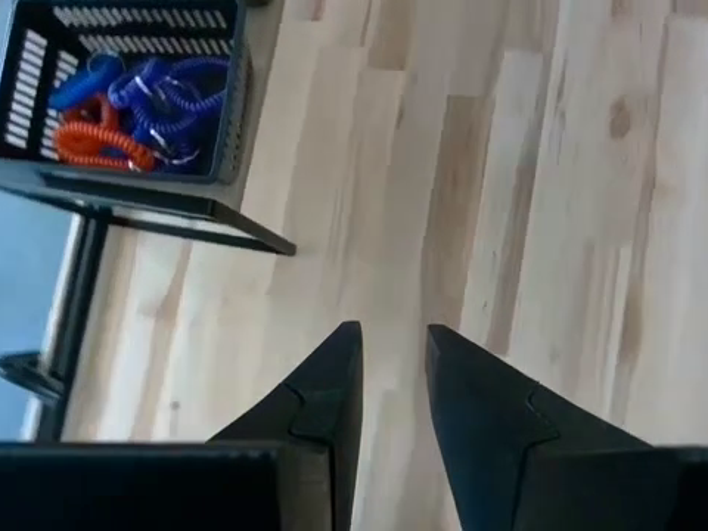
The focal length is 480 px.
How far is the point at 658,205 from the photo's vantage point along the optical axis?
0.409m

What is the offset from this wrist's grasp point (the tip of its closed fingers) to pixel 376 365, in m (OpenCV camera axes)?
(0.011, 0.070, 0.322)

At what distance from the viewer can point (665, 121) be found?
41.5 centimetres

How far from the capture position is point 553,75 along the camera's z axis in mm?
435

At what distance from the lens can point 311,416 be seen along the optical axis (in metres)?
0.065

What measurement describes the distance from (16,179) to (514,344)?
1.273 ft

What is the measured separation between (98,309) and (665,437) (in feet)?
1.743

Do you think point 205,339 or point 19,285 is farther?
point 19,285

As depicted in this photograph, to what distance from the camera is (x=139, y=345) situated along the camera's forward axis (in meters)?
0.469

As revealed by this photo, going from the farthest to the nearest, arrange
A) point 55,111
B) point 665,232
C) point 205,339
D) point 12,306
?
1. point 12,306
2. point 205,339
3. point 665,232
4. point 55,111

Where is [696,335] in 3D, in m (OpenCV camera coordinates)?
(0.283, 0.058, 0.393)

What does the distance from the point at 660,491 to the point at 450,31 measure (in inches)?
19.16

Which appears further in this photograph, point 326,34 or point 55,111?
point 326,34

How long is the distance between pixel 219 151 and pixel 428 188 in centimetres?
23.1

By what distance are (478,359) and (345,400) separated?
0.092 feet

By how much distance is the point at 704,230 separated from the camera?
15.77 inches

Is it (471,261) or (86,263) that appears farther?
(86,263)

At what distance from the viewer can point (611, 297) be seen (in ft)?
1.333

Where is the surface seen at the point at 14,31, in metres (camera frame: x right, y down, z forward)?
(-0.213, -0.146, 0.295)

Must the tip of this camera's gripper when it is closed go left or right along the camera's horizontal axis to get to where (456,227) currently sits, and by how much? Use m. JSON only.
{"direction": "right", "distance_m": 0.083}

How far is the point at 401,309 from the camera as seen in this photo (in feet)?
1.422

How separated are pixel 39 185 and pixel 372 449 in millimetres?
328

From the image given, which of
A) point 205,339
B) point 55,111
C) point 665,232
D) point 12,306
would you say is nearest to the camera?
point 55,111

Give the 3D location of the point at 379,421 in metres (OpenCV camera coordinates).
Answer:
(0.023, 0.139, 0.425)

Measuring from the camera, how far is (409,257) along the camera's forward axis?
17.23 inches

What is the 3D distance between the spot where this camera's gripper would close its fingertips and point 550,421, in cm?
4.9

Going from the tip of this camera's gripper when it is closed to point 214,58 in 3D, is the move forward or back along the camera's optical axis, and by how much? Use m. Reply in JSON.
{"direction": "forward", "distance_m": 0.201}
